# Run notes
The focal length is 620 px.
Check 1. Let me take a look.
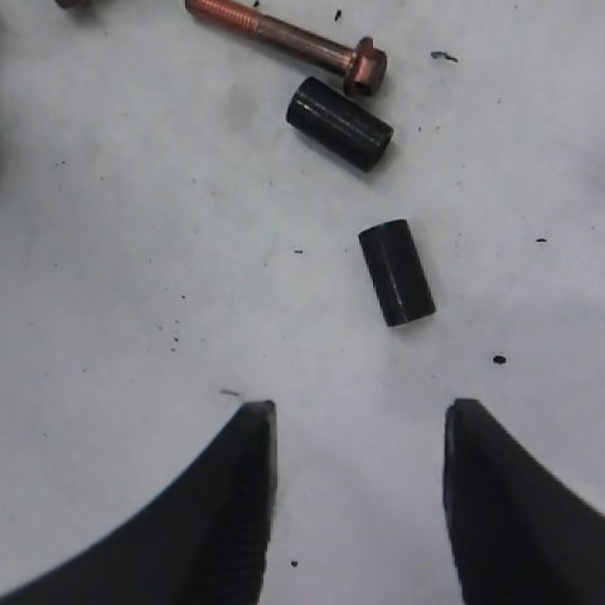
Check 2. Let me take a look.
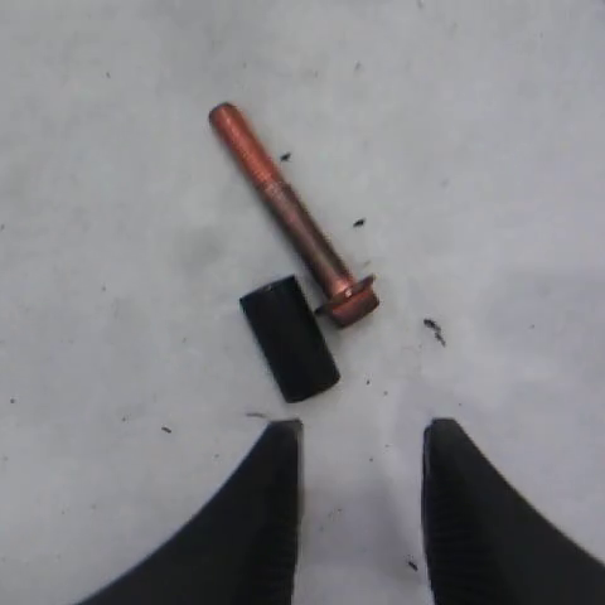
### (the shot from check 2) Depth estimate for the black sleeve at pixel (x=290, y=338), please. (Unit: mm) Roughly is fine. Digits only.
178

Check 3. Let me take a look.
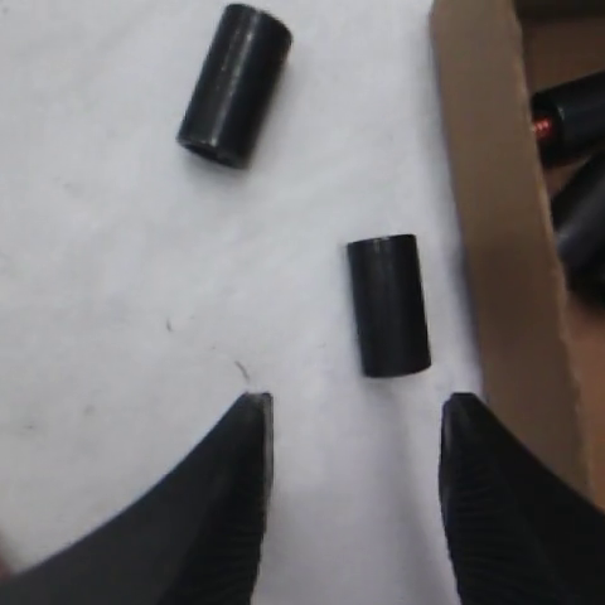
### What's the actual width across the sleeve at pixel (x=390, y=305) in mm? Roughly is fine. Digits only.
17

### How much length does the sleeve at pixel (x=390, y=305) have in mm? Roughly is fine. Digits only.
34

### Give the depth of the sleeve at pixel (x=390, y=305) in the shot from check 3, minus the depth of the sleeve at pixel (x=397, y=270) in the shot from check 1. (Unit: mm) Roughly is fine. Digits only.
-59

